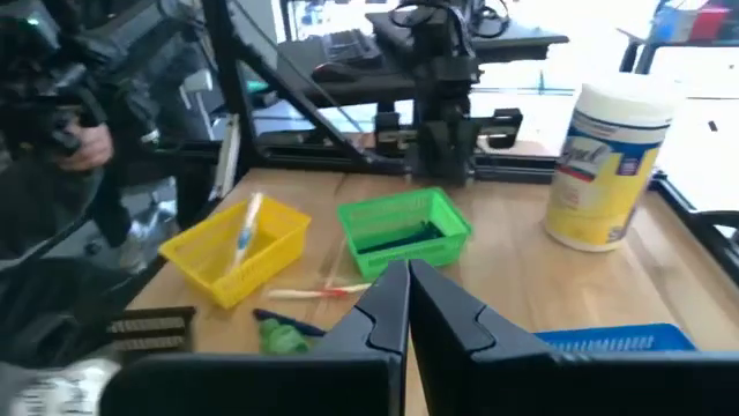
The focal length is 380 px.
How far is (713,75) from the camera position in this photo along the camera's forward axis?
2.735 m

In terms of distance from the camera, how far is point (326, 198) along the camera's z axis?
62.9cm

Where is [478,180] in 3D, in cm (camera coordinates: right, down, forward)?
(17.9, -4.7, 65.9)

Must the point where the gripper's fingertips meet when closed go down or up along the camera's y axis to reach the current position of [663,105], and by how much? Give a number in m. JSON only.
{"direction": "up", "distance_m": 0.125}

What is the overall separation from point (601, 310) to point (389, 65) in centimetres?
79.6

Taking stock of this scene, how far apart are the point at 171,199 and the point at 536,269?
1.758 m

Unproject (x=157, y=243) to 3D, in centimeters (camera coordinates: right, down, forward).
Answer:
(-96.6, 15.6, 164.4)

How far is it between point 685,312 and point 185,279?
1.937 feet

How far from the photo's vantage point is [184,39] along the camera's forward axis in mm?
815

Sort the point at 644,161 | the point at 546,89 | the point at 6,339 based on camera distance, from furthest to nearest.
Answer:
the point at 546,89 > the point at 644,161 > the point at 6,339

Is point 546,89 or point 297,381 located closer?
point 297,381

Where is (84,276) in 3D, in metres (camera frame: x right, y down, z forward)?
(-0.536, 0.127, 0.682)

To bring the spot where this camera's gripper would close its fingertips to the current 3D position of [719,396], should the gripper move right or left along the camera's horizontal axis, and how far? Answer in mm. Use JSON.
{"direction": "right", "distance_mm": 22}

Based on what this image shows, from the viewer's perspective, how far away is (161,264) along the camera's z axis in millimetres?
502

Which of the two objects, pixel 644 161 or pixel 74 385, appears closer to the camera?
pixel 74 385

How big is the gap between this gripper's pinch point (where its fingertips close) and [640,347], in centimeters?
33.8

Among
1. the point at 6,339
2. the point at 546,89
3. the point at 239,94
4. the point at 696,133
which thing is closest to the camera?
the point at 6,339

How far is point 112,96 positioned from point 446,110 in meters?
0.613

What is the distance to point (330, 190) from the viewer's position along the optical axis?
0.649m

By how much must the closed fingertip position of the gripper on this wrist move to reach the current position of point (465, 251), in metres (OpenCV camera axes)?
(0.111, 0.040, 0.399)

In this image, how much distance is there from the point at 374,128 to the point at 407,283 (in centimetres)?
38.5

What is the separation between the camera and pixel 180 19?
793 millimetres

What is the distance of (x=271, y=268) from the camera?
1.528 feet

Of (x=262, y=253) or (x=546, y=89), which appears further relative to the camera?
(x=546, y=89)

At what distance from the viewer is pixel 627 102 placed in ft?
1.299

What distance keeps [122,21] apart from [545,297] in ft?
2.739

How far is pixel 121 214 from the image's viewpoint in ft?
4.665
